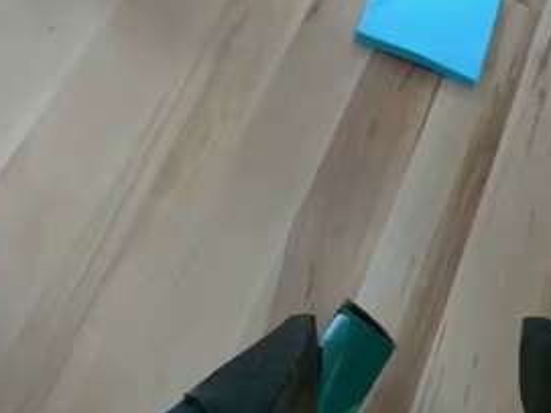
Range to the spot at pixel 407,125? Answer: 37.2 cm
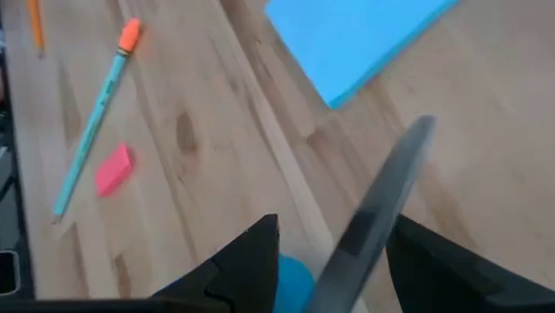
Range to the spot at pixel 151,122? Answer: 25.4 cm
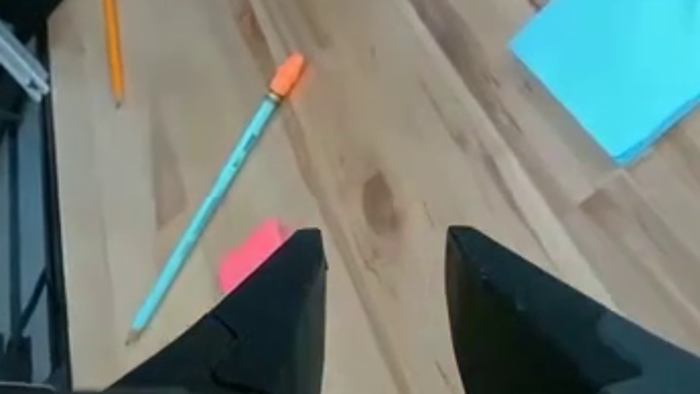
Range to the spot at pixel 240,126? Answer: 39.6 cm
